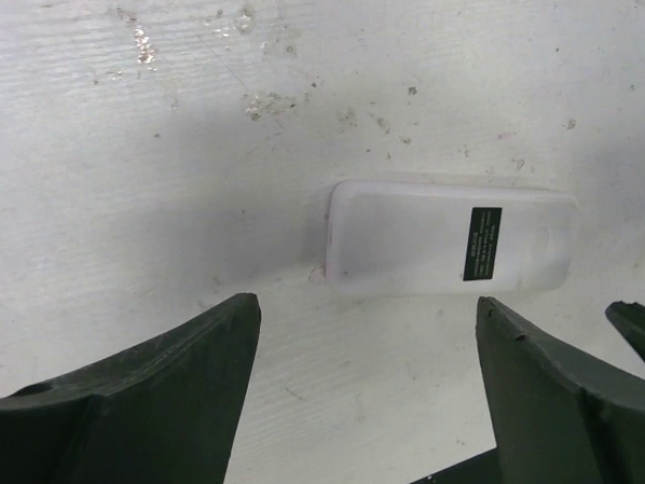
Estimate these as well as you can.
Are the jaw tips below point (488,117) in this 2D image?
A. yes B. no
A
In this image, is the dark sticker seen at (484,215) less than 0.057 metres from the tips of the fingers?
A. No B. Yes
A
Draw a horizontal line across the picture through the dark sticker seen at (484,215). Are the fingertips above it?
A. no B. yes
A
